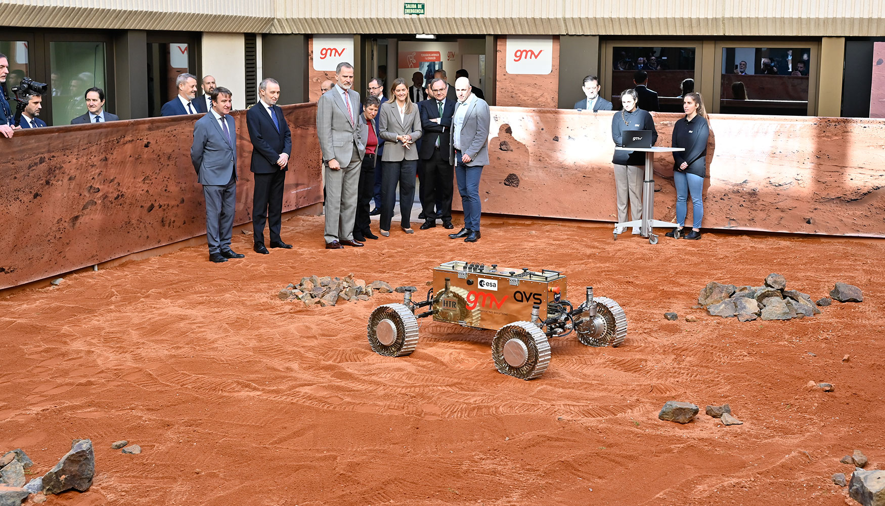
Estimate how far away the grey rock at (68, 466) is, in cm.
489.8
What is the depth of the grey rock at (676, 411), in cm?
587.5
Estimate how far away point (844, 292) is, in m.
9.047
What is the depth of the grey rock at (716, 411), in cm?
600.4
